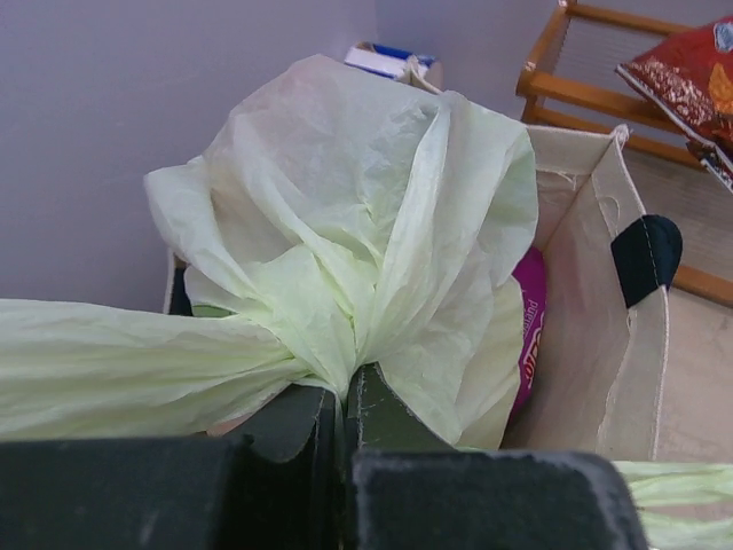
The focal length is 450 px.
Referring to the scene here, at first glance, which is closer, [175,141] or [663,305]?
[663,305]

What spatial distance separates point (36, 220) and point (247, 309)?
20.8 centimetres

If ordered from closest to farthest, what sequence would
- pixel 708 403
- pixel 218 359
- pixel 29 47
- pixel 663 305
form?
pixel 218 359, pixel 663 305, pixel 29 47, pixel 708 403

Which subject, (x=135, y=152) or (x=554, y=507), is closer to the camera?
(x=554, y=507)

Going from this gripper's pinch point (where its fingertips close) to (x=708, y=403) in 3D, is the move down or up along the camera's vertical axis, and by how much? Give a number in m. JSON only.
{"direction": "down", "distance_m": 0.090}

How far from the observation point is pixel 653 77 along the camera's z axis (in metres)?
0.34

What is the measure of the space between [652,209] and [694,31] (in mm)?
212

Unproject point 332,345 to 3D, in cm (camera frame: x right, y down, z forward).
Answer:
(-1.0, 1.6, 10.4)

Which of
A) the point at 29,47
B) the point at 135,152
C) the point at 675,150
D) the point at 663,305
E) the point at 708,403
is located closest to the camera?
the point at 663,305

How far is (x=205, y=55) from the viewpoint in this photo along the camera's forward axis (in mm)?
324

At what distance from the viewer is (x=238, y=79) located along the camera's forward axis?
0.37 metres

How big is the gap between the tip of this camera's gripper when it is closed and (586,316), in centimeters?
17.1

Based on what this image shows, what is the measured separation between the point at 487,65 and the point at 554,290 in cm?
39.4

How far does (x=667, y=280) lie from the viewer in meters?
0.20

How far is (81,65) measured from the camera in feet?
0.80

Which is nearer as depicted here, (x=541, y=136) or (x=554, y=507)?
(x=554, y=507)

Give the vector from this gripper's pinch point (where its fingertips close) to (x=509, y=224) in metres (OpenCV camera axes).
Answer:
(0.066, -0.048, 0.042)

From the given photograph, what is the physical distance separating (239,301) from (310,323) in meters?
0.02

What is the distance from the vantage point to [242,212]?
0.14 metres

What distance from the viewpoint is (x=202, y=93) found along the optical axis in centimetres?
33.2

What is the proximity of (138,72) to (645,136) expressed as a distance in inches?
21.75

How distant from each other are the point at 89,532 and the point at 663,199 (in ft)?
2.02

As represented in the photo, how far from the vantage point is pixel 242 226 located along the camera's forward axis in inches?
5.62

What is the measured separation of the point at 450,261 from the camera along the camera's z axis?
0.445ft

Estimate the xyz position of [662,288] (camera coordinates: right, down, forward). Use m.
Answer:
(0.129, 0.004, 0.198)

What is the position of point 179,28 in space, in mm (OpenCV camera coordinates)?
(-130, -167, 295)

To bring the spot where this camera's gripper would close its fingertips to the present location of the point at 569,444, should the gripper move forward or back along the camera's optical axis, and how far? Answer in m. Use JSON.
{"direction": "forward", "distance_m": 0.077}
